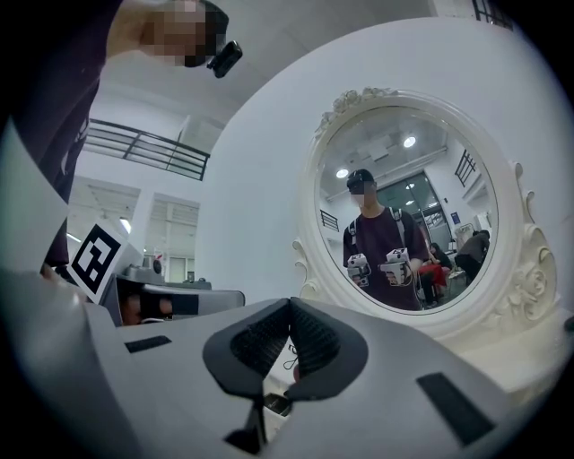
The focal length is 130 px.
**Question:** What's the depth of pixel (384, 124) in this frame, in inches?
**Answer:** Somewhere near 11.6 inches.

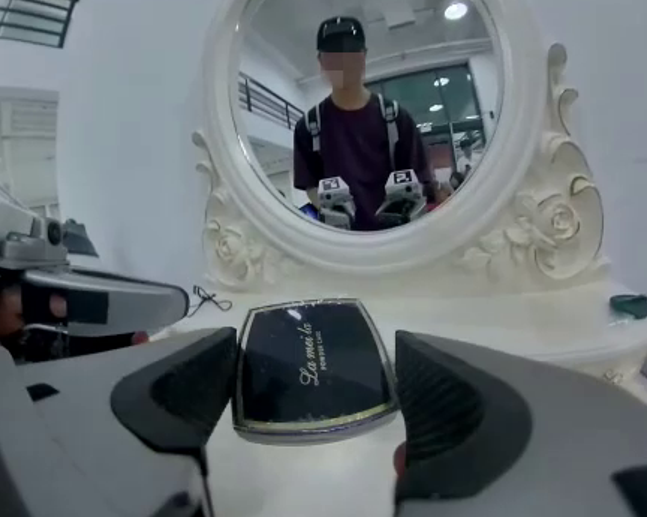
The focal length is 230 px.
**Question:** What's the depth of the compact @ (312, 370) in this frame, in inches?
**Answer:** Somewhere near 3.6 inches.

